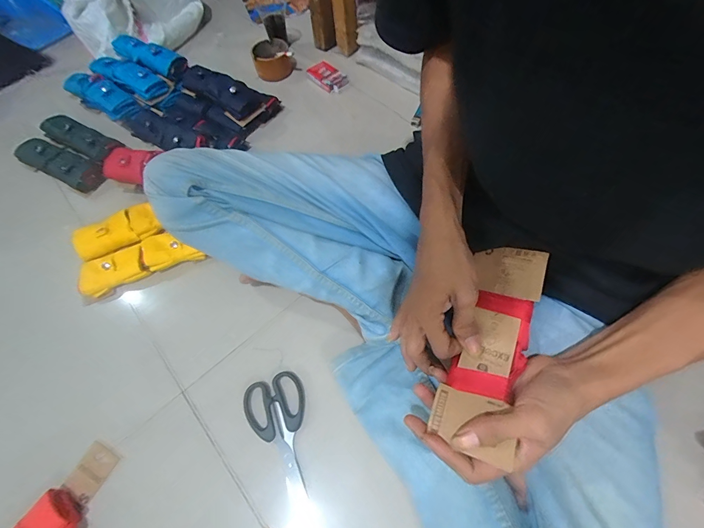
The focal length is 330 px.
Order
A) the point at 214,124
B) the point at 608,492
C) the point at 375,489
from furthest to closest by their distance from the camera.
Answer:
the point at 214,124, the point at 375,489, the point at 608,492

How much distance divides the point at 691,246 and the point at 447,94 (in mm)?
248

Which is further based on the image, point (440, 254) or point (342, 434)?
point (342, 434)

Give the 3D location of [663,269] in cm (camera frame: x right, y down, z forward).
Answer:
(25.4, 0.4, 27.0)

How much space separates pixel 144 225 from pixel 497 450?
0.579m

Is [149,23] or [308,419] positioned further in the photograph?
[149,23]

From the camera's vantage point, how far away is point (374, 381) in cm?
39.4

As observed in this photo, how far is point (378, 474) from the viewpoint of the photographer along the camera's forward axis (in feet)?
1.334

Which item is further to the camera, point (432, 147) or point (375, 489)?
point (375, 489)

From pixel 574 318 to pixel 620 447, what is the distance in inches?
4.58

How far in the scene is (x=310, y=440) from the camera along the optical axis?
16.04 inches

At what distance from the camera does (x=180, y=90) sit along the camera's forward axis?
0.714 m

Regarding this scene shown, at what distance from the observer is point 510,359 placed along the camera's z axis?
0.308 m

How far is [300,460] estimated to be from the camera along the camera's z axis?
15.53 inches

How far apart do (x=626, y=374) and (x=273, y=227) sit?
0.364m

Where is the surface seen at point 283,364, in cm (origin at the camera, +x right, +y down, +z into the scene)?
(-9.4, 13.8, 45.3)

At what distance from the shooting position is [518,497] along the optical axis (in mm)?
316

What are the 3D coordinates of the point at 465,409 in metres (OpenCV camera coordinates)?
(0.099, 0.128, 0.291)

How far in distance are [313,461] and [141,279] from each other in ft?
1.244

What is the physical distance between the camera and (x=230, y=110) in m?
0.642

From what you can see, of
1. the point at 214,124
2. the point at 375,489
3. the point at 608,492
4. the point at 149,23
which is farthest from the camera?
the point at 149,23

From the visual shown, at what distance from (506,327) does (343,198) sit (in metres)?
0.234

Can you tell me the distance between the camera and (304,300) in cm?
49.3
